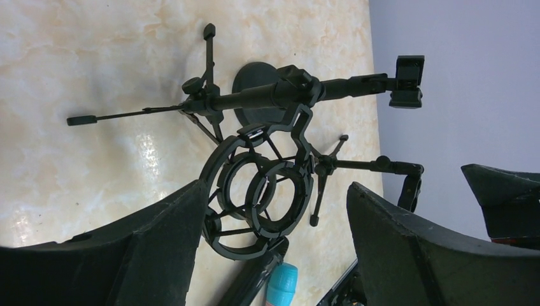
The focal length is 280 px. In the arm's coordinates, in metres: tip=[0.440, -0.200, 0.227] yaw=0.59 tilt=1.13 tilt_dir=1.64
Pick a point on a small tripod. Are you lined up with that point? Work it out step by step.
Small tripod: at (326, 162)
Where the gripper would land if lowered vertically: (132, 174)
Gap right in the picture ~ 0.325 m
Gap up in the picture ~ 0.014 m
Picture right, in the arm's axes = (cos(yaw), sin(yaw)) = (cos(0.59), sin(0.59)) = (0.831, 0.556)
Picture up, in the arm's axes = (-sin(yaw), cos(yaw)) = (-0.556, 0.831)
Move = gap right * picture right + gap up * picture up = 0.325 * (0.831, 0.556) + 0.014 * (-0.556, 0.831) = (0.262, 0.192) m
Target = tip + move = (0.440, -0.200) + (0.262, 0.192) = (0.702, -0.008) m
Length of the move = sqrt(0.262**2 + 0.192**2) = 0.325 m
Lined up (within 0.02 m)? 0.325 >= 0.02, so no
